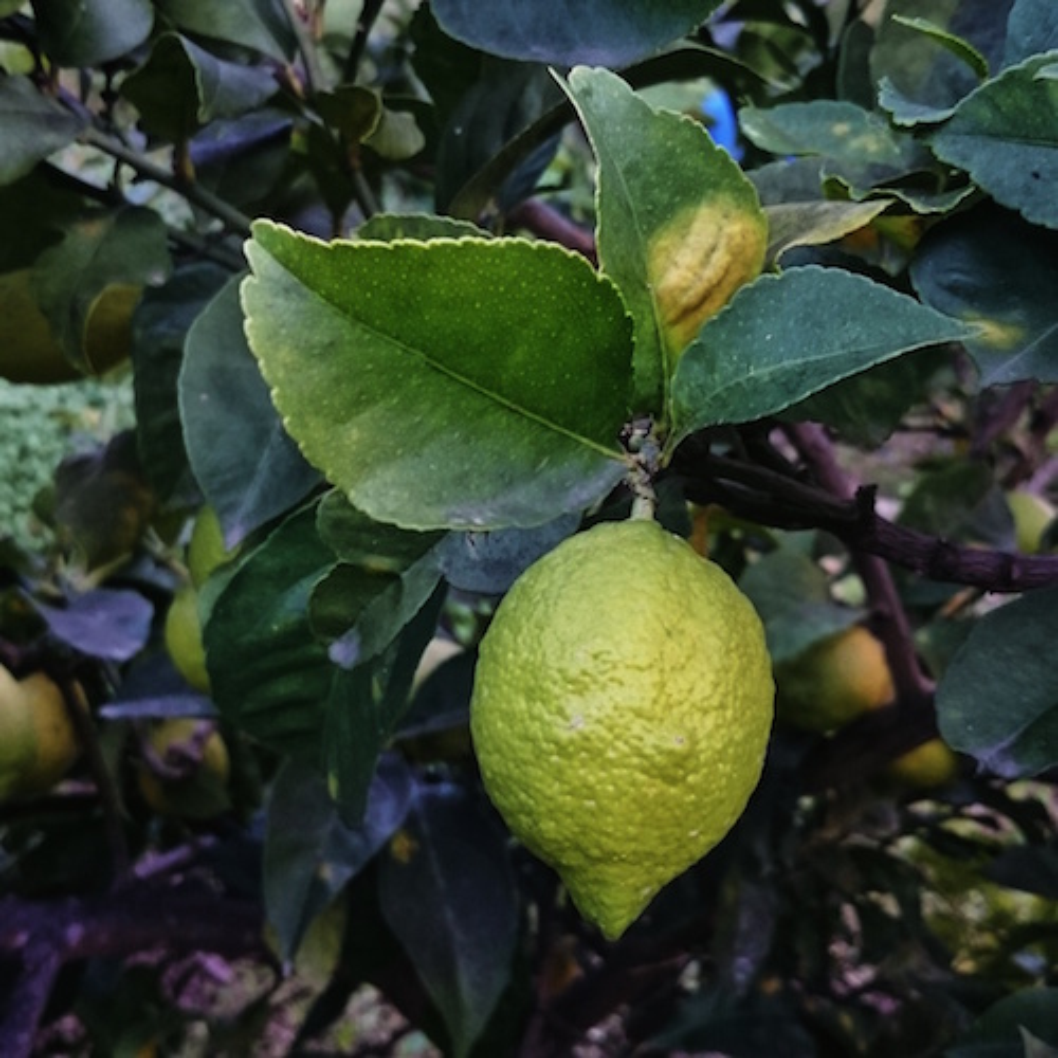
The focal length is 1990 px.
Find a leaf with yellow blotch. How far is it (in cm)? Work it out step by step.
Position in the image: (667, 221)
Endpoints: (616, 77), (663, 411)
Size in pixels = sqrt((663 - 616)^2 + (411 - 77)^2) = 337 px
Real size ≈ 7.6 cm
Distance from the camera = focal length * real size / size in pixels = 1990 * 7.6 / 337 = 44.9 cm
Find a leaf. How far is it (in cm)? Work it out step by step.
Position in the image: (443, 371)
Endpoints: (244, 307), (616, 430)
Size in pixels = sqrt((616 - 244)^2 + (430 - 307)^2) = 392 px
Real size ≈ 8.3 cm
Distance from the camera = focal length * real size / size in pixels = 1990 * 8.3 / 392 = 42.1 cm
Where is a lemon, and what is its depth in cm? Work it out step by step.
Position in the image: (623, 712)
Endpoints: (610, 936), (635, 521)
Size in pixels = sqrt((635 - 610)^2 + (936 - 521)^2) = 416 px
Real size ≈ 9.0 cm
Distance from the camera = focal length * real size / size in pixels = 1990 * 9.0 / 416 = 43.1 cm
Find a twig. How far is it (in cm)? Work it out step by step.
Position in the image: (170, 180)
Endpoints: (83, 132), (248, 227)
Size in pixels = sqrt((248 - 83)^2 + (227 - 132)^2) = 190 px
Real size ≈ 6.4 cm
Distance from the camera = focal length * real size / size in pixels = 1990 * 6.4 / 190 = 67.0 cm
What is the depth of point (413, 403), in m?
0.43
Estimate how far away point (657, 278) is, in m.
0.45
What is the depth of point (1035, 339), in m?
0.46
